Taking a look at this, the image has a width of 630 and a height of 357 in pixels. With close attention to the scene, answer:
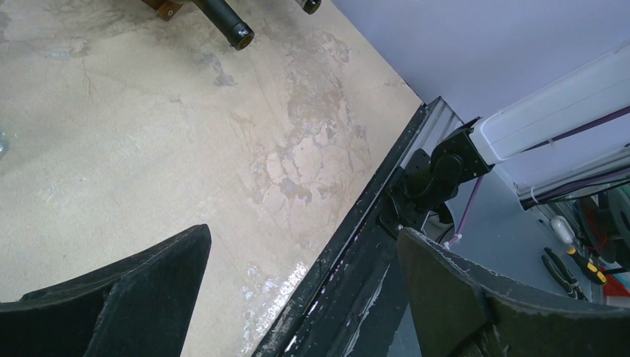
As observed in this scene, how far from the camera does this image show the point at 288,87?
19.27 inches

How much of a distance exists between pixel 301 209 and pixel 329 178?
7.0cm

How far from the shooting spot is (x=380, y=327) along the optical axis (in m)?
0.394

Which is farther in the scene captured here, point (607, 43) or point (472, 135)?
point (607, 43)

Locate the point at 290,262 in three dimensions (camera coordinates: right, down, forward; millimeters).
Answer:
(-33, 97, 377)

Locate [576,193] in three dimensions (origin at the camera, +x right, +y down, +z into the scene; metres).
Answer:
(0.541, 0.029, 0.666)

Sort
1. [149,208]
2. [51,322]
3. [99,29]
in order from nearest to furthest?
[51,322] → [149,208] → [99,29]

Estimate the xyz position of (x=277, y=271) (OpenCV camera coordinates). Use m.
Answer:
(-0.047, 0.103, 0.363)

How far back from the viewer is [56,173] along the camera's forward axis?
28.9 cm

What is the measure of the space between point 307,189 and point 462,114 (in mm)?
469

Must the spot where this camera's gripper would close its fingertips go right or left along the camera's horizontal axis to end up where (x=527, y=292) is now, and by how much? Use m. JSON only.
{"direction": "right", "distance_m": 0.056}

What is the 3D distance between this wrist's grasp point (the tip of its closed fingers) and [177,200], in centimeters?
23.6

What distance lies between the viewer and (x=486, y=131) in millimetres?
394

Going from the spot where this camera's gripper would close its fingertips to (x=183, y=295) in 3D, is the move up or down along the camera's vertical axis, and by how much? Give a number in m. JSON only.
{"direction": "down", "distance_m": 0.018}

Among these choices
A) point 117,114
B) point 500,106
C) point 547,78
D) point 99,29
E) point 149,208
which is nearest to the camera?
point 149,208

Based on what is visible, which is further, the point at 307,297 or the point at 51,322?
the point at 307,297

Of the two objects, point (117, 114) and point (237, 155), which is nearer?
point (117, 114)

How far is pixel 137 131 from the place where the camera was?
1.125ft

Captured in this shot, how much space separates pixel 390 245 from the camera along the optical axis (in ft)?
1.513

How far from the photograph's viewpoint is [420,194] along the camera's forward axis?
0.484 metres

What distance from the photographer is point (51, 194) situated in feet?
0.923

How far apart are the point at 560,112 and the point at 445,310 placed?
1.146 feet

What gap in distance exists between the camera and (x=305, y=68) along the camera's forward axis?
1.730ft

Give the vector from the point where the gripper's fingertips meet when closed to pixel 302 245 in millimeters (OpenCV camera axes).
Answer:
(-13, 55, 246)

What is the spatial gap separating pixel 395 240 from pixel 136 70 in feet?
1.325

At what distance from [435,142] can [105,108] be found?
54.9 cm

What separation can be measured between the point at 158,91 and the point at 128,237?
0.174m
